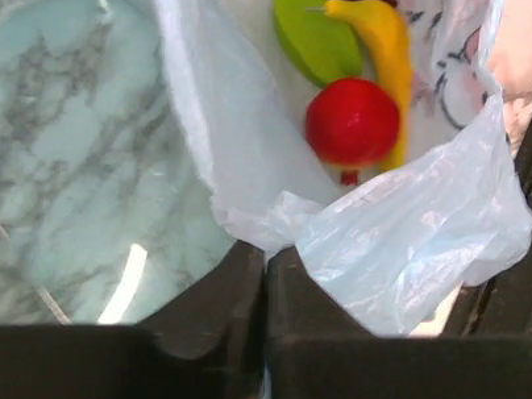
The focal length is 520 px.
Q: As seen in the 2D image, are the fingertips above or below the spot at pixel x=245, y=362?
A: Above.
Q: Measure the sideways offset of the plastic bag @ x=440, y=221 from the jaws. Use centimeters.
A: Right 5.6 cm.
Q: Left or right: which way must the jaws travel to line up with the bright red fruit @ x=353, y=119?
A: Right.
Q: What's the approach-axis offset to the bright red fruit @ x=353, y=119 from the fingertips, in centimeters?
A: Approx. 20.3 cm.
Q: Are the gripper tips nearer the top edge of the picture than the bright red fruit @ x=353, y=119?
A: No.
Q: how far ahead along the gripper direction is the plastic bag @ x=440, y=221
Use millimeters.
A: Approx. 15 mm.
